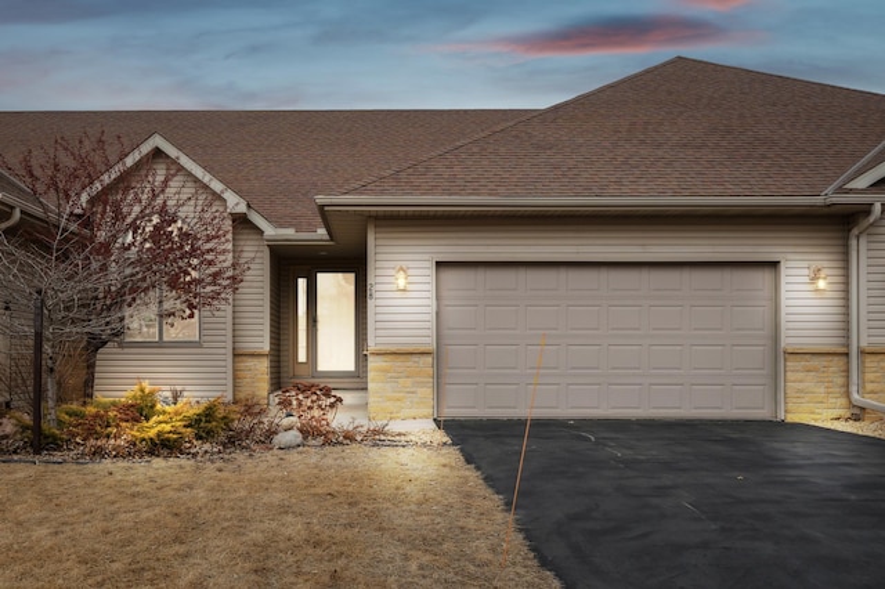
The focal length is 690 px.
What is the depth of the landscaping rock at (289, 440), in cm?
824.2
